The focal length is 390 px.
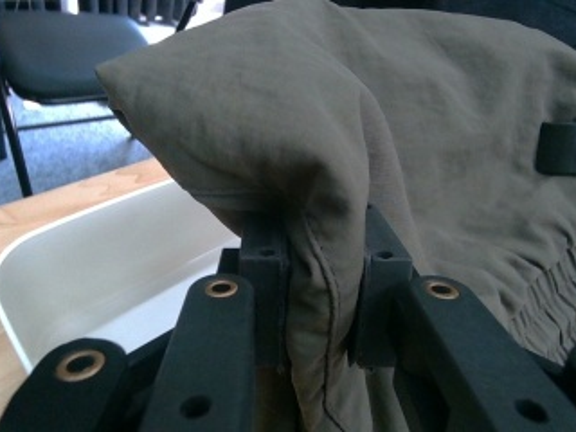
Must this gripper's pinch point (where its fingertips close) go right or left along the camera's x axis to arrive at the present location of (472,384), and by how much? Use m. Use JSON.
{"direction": "right", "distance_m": 0.019}

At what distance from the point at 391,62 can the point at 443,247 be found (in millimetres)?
83

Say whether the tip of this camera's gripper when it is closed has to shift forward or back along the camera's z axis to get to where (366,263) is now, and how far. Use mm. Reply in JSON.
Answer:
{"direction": "back", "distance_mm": 33}

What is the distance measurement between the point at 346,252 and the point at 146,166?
1.291ft

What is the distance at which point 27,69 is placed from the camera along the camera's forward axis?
0.767 m

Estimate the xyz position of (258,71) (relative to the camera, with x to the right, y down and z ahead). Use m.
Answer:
(-0.007, -0.033, 0.089)

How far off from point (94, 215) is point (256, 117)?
0.674ft

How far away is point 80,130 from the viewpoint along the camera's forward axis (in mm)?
1298

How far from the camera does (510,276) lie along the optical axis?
7.26 inches

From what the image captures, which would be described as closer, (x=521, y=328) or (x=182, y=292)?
(x=521, y=328)

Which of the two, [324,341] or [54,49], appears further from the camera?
[54,49]

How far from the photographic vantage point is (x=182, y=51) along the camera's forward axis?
9.3 centimetres

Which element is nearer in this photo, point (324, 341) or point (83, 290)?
point (324, 341)

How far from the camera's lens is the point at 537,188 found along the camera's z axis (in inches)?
7.76

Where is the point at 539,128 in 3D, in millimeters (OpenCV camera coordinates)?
(121, -42, 192)

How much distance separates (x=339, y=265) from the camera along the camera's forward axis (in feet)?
0.260

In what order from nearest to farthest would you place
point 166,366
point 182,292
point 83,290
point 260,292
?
point 166,366, point 260,292, point 83,290, point 182,292

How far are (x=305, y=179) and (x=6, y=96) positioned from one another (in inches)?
37.16

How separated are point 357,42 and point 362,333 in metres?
0.119

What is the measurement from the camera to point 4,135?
111.0 centimetres

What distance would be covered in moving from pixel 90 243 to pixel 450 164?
0.741 feet

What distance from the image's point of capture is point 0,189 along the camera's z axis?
107.6 centimetres

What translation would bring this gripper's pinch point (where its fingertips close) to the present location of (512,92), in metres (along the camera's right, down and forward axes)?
(0.099, -0.064, 0.072)

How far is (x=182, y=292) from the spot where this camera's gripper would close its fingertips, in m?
0.246

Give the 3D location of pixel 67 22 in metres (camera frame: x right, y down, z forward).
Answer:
(-0.559, -0.491, 0.953)

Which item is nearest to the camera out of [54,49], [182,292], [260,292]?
[260,292]

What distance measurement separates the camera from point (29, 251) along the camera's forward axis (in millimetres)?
223
